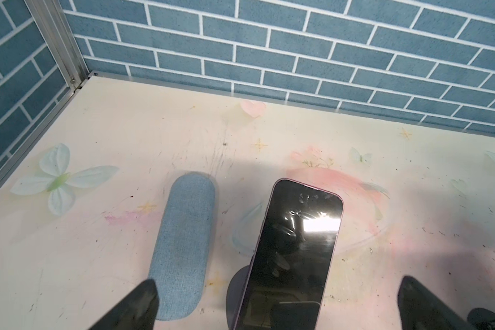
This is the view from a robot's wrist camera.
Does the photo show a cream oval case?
No

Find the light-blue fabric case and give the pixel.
(182,244)

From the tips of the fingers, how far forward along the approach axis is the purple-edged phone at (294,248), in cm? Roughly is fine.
10

